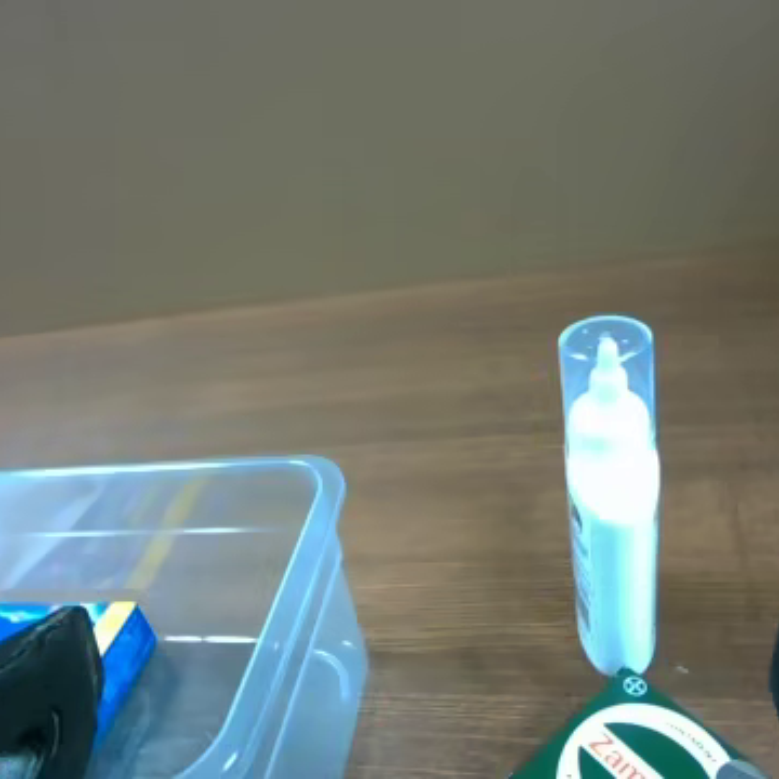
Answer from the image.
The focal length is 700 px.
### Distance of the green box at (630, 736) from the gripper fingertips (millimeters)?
160 mm.

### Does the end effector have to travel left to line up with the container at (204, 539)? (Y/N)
Y.

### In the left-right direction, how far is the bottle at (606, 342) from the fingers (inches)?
Right by 2 in.

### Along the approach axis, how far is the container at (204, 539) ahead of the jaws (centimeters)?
17 cm.

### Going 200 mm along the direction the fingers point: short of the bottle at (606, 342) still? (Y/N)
N.

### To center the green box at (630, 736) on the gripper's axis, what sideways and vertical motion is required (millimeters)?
Right by 56 mm, down by 123 mm.

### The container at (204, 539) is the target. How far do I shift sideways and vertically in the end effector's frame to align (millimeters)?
Left by 106 mm, down by 109 mm.

